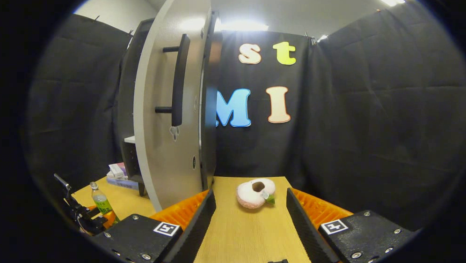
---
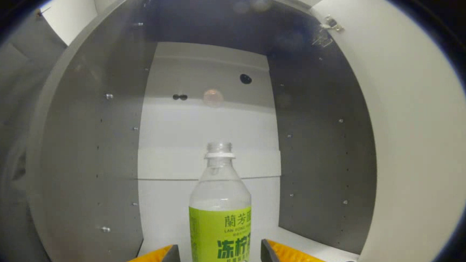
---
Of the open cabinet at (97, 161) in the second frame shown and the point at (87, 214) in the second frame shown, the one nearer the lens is the point at (87, 214) in the second frame shown.
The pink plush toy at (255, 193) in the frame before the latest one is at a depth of 0.589 m.
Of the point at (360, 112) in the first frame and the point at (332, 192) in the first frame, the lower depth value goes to the point at (360, 112) in the first frame.
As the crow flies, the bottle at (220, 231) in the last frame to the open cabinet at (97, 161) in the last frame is 0.142 m.
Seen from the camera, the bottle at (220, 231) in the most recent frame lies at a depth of 0.129 m.
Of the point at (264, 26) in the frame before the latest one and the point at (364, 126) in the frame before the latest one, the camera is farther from the point at (264, 26) in the frame before the latest one.
